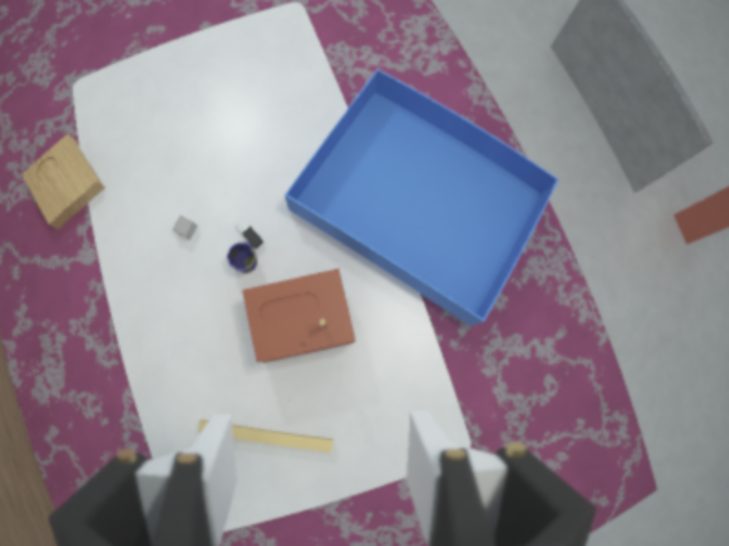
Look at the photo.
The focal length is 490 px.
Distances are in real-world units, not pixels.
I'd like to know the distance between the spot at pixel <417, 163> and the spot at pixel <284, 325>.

26.9 centimetres

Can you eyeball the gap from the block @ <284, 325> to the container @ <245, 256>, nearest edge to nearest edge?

2.8 centimetres

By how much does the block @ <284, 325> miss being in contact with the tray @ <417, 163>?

3.9 centimetres

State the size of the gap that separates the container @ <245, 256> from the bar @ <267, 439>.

17.8 centimetres

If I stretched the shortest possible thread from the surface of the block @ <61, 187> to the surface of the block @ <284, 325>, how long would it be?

25.5 centimetres

